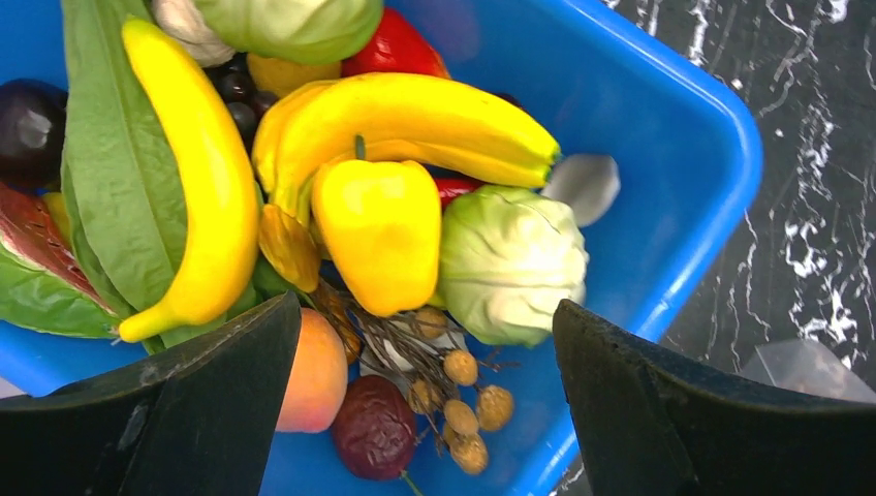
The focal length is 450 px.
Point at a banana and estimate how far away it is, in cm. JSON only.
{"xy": [214, 273], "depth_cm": 21.8}
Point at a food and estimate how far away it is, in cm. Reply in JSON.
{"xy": [317, 379], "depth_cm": 24.9}
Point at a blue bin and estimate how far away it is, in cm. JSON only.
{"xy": [628, 103], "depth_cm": 23.4}
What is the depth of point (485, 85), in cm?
30.6
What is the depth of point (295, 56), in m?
0.219
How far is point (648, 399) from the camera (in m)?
0.082
